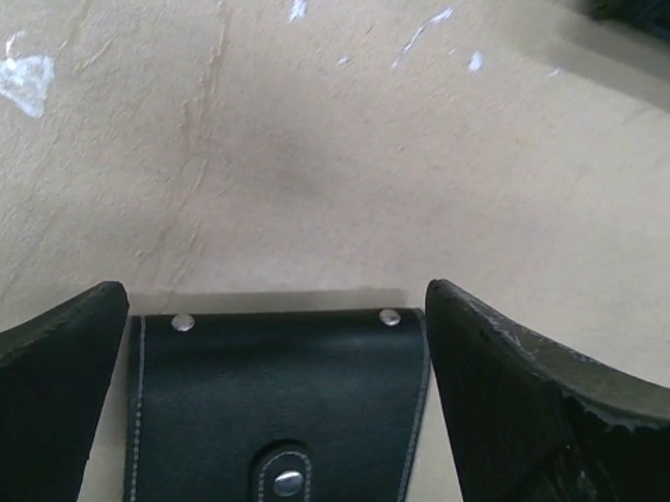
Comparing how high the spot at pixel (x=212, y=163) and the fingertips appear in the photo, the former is higher.
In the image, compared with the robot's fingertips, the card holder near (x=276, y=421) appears lower.
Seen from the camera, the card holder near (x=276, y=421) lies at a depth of 17.9 cm.
